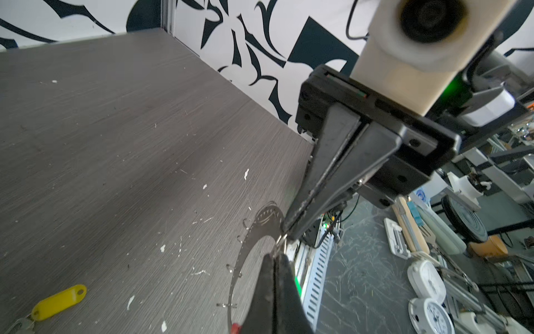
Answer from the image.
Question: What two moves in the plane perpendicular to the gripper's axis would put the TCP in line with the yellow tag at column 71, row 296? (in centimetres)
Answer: left 27, then down 18

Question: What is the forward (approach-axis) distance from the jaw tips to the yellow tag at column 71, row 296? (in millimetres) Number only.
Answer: 91

